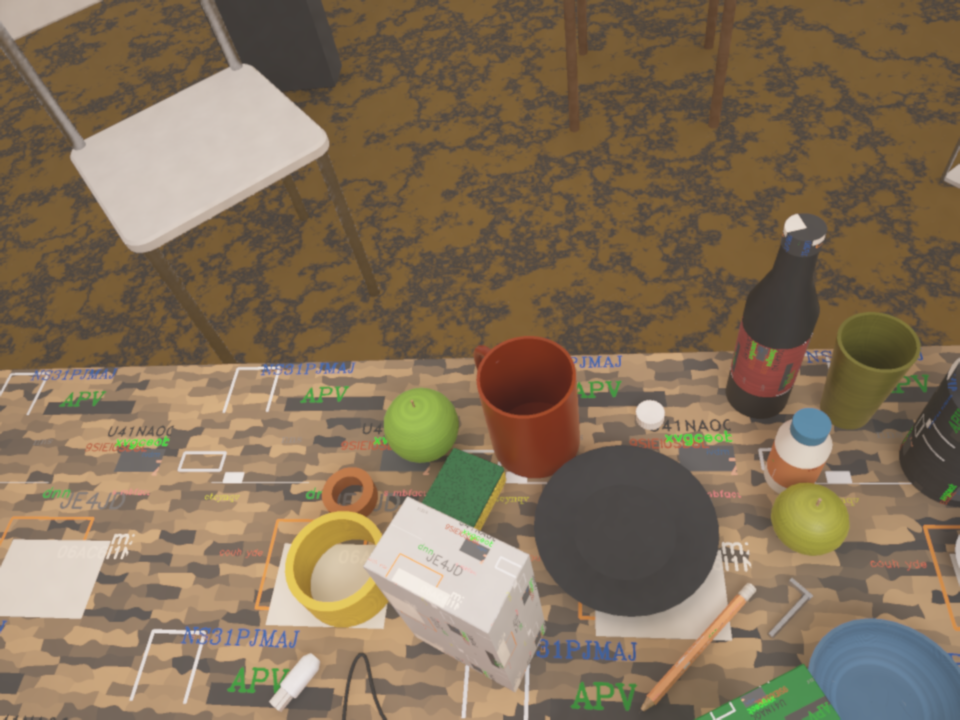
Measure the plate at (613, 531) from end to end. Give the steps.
Actual size ≈ 16.3 cm
Edge pixels: (534, 531), (718, 531)
Size in pixels = 718 − 534 = 184 px
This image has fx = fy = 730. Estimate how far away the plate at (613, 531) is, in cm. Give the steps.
Distance from the camera = focal length × actual size ÷ size in pixels = 730 × 16.3 ÷ 184 = 64.7 cm
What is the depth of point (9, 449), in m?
0.832
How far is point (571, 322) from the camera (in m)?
1.672
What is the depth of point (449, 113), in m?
2.209
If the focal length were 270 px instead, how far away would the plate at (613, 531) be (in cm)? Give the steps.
Distance from the camera = focal length × actual size ÷ size in pixels = 270 × 16.3 ÷ 184 = 23.9 cm
